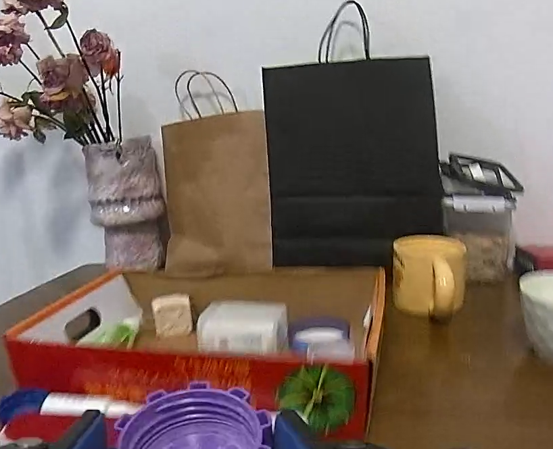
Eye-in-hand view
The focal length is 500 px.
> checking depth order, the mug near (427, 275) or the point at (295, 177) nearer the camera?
The mug near (427, 275), by the look of it.
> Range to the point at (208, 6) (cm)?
84.3 cm or so.
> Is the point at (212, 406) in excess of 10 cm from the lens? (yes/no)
Yes.
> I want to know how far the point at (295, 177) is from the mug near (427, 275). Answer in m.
About 0.262 m, straight-line.
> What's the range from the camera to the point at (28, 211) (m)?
I'd estimate 1.052 m.
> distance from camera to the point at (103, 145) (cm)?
Estimated at 81.3 cm.
